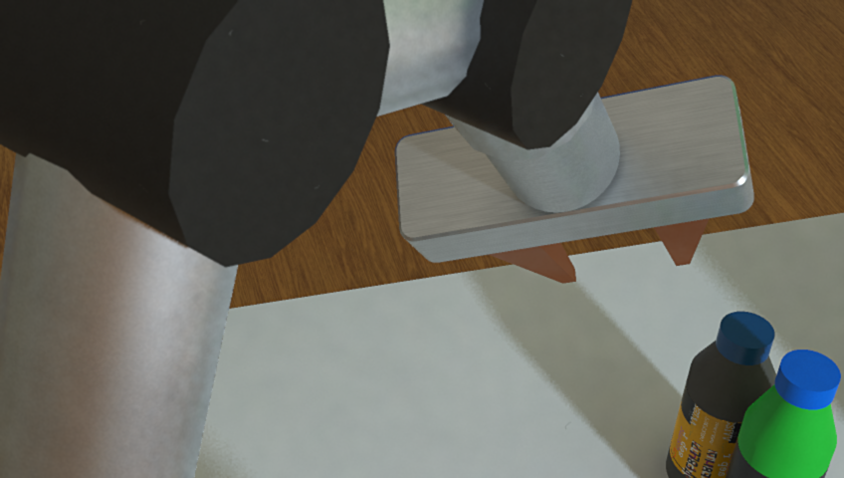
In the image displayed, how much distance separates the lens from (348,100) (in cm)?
28.1

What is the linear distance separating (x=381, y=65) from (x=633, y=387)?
563 mm

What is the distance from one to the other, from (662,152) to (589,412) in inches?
13.22

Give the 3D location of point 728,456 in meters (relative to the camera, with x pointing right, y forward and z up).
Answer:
(0.177, 0.712, -0.126)

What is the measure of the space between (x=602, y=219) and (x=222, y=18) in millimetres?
295

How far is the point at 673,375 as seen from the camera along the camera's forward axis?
2.696ft

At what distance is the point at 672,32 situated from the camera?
304.0cm

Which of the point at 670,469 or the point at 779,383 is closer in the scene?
the point at 779,383

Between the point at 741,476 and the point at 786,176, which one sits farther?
the point at 786,176

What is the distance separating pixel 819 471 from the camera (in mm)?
641

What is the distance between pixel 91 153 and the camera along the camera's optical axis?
0.249 metres

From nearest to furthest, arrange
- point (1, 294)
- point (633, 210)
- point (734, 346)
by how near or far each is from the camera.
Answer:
point (1, 294) < point (633, 210) < point (734, 346)

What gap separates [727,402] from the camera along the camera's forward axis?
0.688 metres

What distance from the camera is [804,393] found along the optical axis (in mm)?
614

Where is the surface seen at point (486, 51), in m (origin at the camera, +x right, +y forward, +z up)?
(0.018, 0.338, 0.051)

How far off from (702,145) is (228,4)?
292 millimetres

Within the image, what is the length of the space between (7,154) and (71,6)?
7.912 feet

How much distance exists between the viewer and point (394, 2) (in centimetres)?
30.5

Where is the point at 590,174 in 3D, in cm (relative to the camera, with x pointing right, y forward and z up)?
(6.4, 47.0, 2.4)

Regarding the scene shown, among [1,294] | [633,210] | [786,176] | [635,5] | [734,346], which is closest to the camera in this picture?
[1,294]

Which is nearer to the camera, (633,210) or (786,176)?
(633,210)

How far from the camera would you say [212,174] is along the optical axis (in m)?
0.249

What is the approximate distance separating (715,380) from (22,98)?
0.511 m
